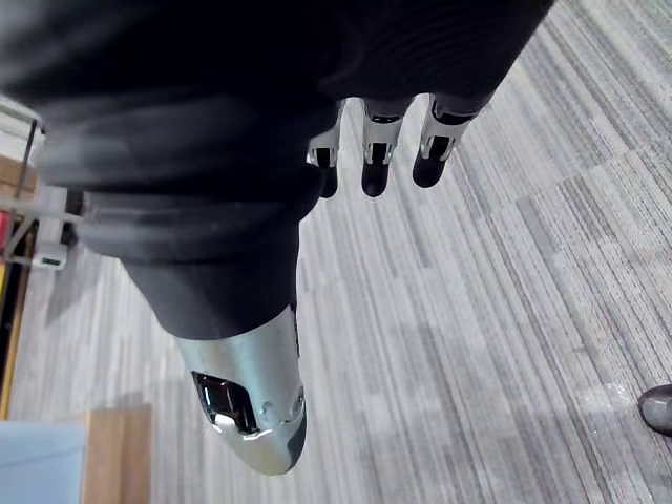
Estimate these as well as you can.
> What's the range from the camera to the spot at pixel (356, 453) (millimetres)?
656 millimetres
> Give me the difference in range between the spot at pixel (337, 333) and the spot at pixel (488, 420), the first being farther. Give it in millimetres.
217 millimetres
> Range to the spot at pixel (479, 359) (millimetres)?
566 millimetres
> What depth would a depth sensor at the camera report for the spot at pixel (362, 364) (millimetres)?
695 millimetres
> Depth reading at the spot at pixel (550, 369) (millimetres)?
506 millimetres
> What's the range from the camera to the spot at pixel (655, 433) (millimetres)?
420 millimetres
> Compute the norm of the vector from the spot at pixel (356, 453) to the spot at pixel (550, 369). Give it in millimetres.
398 millimetres
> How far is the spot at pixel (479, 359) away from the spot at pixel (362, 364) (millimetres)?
236 millimetres
